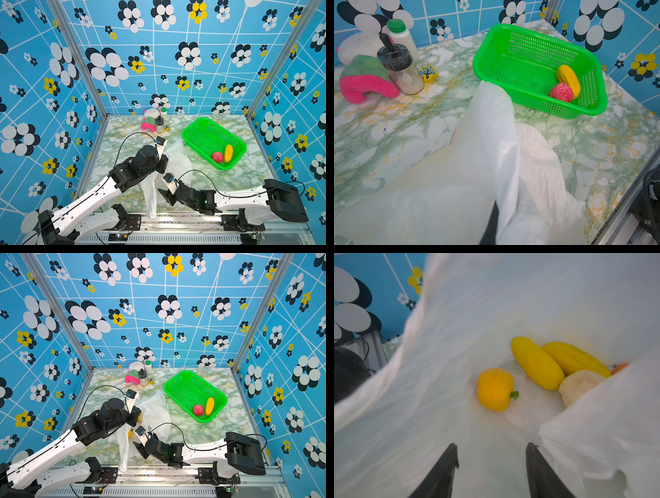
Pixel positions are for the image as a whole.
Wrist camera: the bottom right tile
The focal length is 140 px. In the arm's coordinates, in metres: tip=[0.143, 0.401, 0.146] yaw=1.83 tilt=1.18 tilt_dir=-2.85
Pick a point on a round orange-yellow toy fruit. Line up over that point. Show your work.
Round orange-yellow toy fruit: pixel (495, 390)
Going straight down, the gripper lands at: (495, 476)
Gap right in the picture: about 0.006 m
Gap up in the picture: about 0.094 m
Picture right, in the arm's axes = (cos(yaw), sin(yaw)) = (cos(1.83), sin(1.83)) = (-0.256, 0.967)
Picture up, in the arm's axes = (-sin(yaw), cos(yaw)) = (-0.967, -0.256)
Move = gap right * picture right + gap up * picture up = 0.006 * (-0.256, 0.967) + 0.094 * (-0.967, -0.256) = (-0.092, -0.018) m
Goal = tip + move = (0.143, 0.401) + (-0.092, -0.018) = (0.051, 0.383) m
Distance to move = sqrt((-0.092)^2 + (-0.018)^2) = 0.094 m
Lined up to begin with (within 0.02 m)? 0.094 >= 0.02, so no
